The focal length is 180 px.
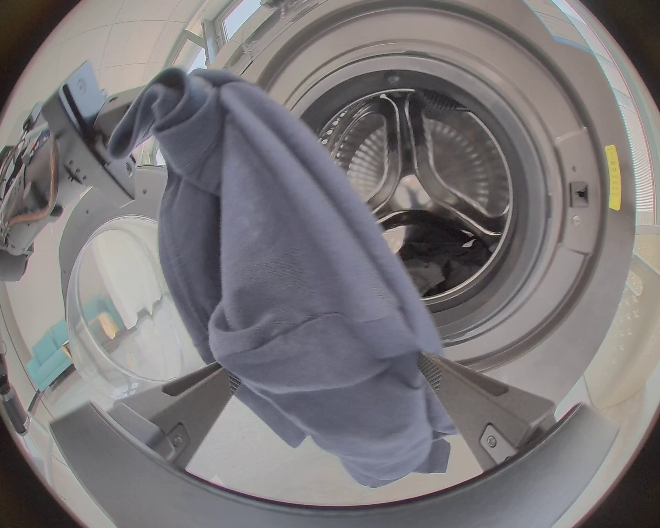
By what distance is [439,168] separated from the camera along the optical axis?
1.068 feet

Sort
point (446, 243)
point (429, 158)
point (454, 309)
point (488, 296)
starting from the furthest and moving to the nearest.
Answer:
point (446, 243) → point (429, 158) → point (454, 309) → point (488, 296)

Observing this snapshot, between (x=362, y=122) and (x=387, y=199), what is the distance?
0.21 m

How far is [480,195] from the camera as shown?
310 millimetres

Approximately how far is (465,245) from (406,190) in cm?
18.4

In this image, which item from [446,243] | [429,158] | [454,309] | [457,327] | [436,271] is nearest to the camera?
[457,327]

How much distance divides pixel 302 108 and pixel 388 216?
0.34m

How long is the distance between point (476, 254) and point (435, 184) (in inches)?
6.85

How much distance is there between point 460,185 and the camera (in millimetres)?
321

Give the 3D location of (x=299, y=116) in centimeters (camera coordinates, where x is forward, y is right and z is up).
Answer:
(15.5, -3.3, 15.7)

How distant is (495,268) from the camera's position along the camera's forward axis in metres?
0.16

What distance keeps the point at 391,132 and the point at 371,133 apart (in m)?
0.06

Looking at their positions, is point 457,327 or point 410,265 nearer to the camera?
point 457,327

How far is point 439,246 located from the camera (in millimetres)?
375

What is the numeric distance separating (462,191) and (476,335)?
319mm

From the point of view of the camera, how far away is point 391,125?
1.122 ft

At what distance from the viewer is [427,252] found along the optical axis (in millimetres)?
372

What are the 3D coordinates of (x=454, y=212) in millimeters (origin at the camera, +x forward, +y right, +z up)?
(348, 281, 117)

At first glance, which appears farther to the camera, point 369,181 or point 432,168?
point 369,181

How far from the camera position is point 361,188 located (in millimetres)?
452

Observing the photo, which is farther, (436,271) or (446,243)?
(446,243)

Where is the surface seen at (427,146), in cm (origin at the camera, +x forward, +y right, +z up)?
(32.0, 21.3, 25.9)

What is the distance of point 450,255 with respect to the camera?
30.5 cm
